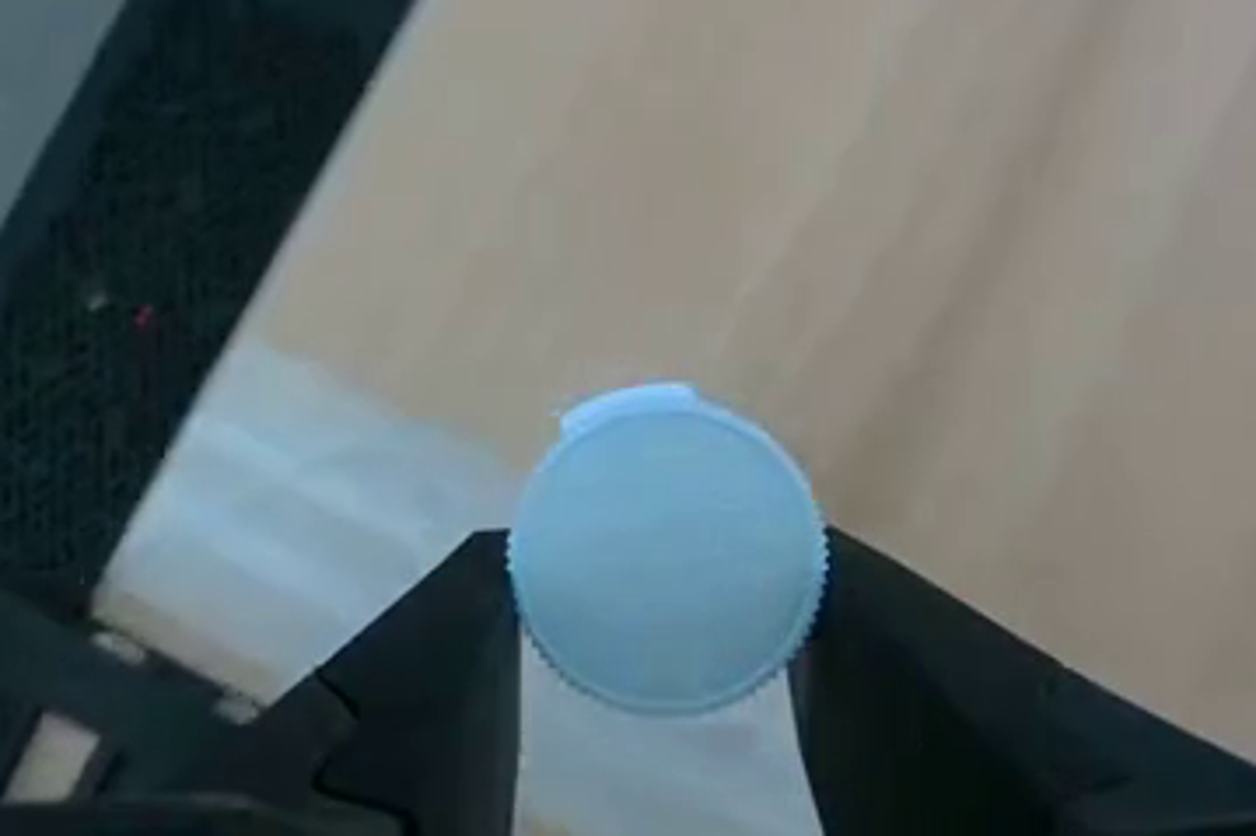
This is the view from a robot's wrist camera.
(1) What would you say the width of the blue lid @ <669, 557> is?
Solution: 2.5 centimeters
